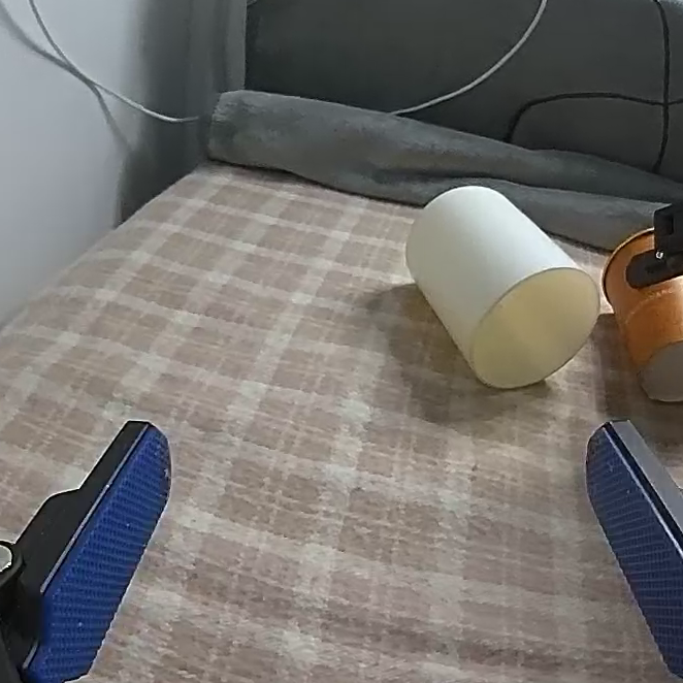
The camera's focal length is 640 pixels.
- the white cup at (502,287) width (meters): 0.065
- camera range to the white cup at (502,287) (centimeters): 27.8
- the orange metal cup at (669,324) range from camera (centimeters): 30.5
